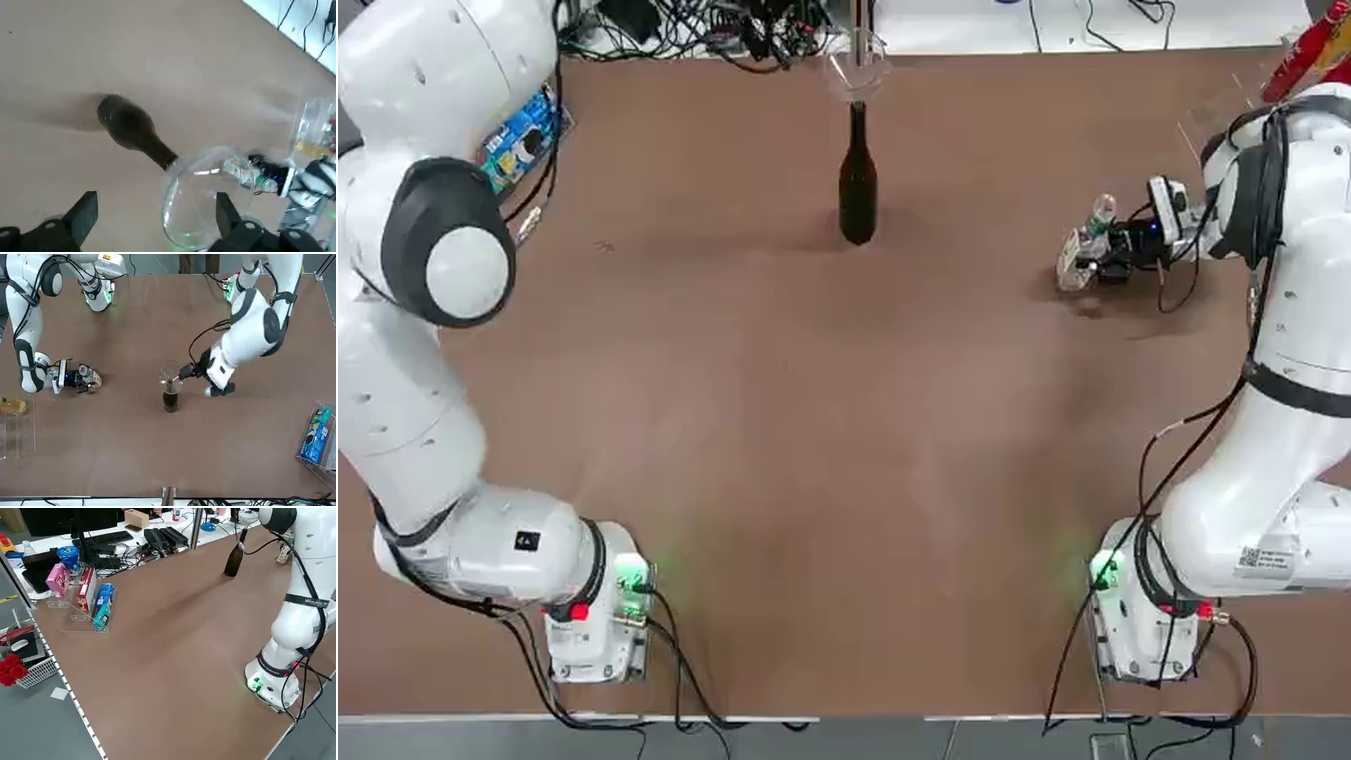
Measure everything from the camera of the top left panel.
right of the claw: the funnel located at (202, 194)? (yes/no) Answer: yes
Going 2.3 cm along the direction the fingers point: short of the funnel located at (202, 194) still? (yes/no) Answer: yes
